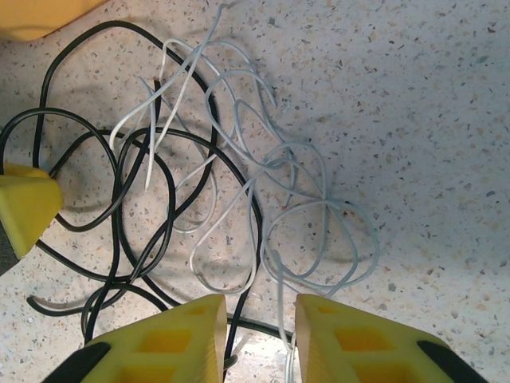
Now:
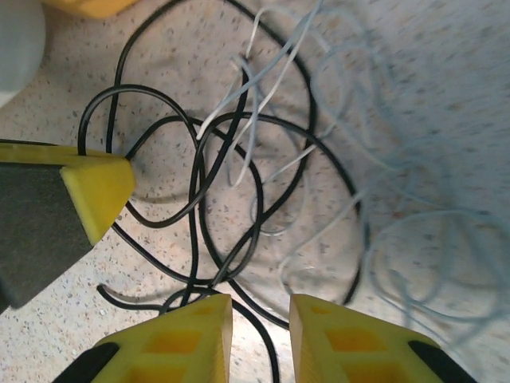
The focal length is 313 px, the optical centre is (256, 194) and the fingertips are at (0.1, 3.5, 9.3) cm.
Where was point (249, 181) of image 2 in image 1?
[166, 185]
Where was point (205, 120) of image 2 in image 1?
[126, 133]
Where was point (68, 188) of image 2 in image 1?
out of view
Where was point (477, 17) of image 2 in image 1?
[333, 53]
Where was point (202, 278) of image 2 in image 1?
[122, 275]
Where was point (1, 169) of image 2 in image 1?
out of view
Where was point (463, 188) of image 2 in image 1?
[331, 184]
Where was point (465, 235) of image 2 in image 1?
[335, 221]
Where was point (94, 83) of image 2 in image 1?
[21, 99]
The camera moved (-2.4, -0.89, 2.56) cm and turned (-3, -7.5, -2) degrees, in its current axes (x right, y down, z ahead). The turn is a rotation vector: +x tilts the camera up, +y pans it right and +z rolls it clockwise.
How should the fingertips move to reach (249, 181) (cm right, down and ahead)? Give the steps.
In image 1: (166, 185)
Lens distortion: small
Without the rotation = (166, 185) rotated by (3, 7.5, 2) degrees = (209, 167)
Parallax in x = 209 - 249 = -40 px
Pixels from centre = 209 - 256 = -47 px
Depth = (focal length * move right - pixels from centre * move ahead) / parallax = (313 * (-2.4) - (-47) * 2.56) / (-40) = (-751.2 - (-120.32)) / (-40) = -630.88 / (-40) = 15.8 cm
Right of the camera = (x - centre x) * depth / focal length = (249 - 256) * 15.8 / 313 = -0.4 cm
Down from the camera = (y - centre y) * depth / focal length = (181 - 194) * 15.8 / 313 = -0.7 cm
Offset = (right, down, depth) - fingertips = (-0.4, -0.7, 15.8) - (0.1, 3.5, 9.3) = (-0.5, -4.2, 6.5) cm
Would the fingertips close on that exact spot? no
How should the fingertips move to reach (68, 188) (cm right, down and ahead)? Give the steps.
In image 1: out of view, so can't triangulate
Depth by eye ~ 11.5 cm
Right of the camera = (x - centre x) * depth / focal length = (68 - 256) * 11.5 / 313 = -6.9 cm
Down from the camera = (y - centre y) * depth / focal length = (188 - 194) * 11.5 / 313 = -0.2 cm
Offset = (right, down, depth) - fingertips = (-6.9, -0.2, 11.5) - (0.1, 3.5, 9.3) = (-7.0, -3.7, 2.2) cm
Would the fingertips close on that exact spot? no
